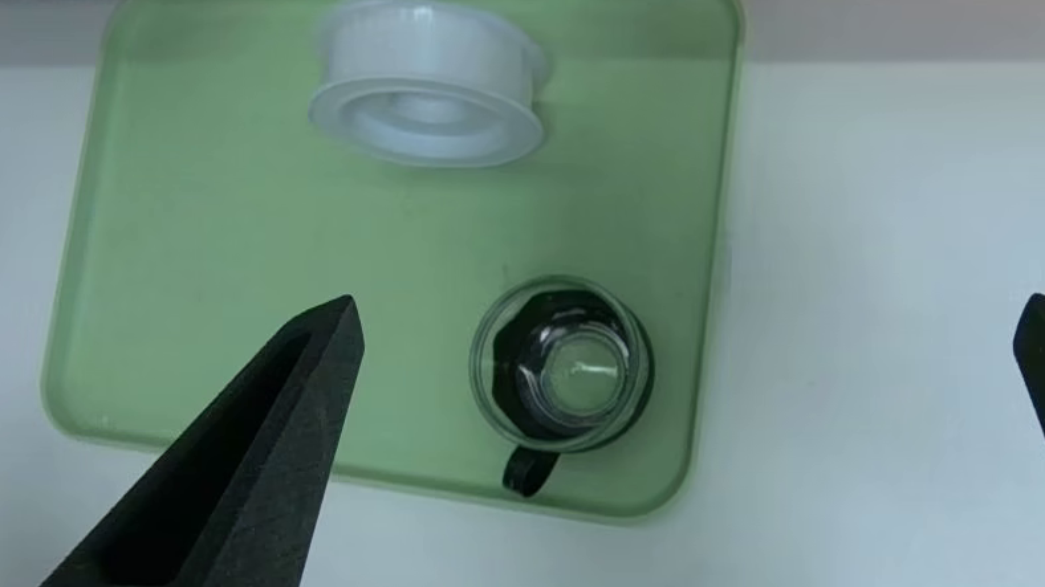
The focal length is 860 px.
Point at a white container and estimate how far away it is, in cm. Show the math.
Location: (436, 68)
Opposite edges: (325, 68), (533, 99)
Span in pixels = √((533 - 325)² + (99 - 68)²) = 210 px
Real span ≈ 8.8 cm
Distance = focal length · real span / span in pixels = 860 · 8.8 / 210 = 36.0 cm
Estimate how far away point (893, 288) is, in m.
0.39
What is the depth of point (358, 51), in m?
0.35
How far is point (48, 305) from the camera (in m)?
0.51
